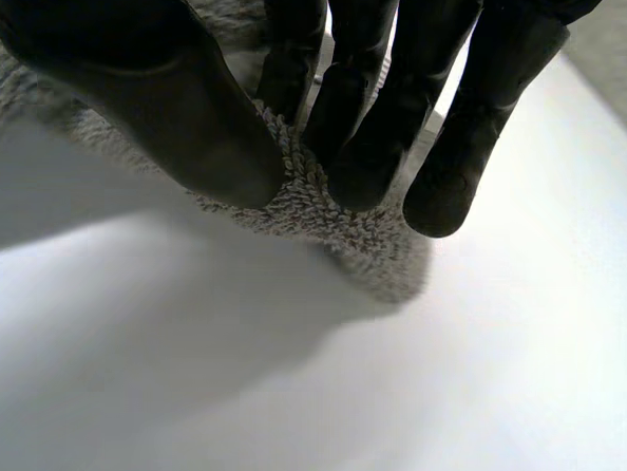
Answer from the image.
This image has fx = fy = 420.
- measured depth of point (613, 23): 56.1 centimeters
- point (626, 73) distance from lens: 56.7 centimeters
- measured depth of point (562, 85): 55.4 centimeters
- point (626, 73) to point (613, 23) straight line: 6.8 centimeters
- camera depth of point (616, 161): 51.2 centimeters
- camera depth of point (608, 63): 57.8 centimeters
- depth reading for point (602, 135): 53.0 centimeters
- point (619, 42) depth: 56.4 centimeters
